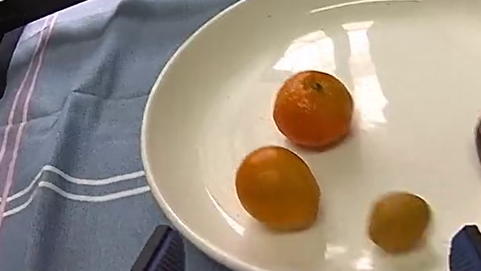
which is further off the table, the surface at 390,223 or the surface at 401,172 The surface at 390,223.
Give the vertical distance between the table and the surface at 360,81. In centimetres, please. 0.0 centimetres.
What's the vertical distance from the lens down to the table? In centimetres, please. 20.7 centimetres.
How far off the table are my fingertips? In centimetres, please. 9.3 centimetres.
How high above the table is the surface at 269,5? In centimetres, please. 2.4 centimetres.
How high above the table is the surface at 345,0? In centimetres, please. 1.5 centimetres.
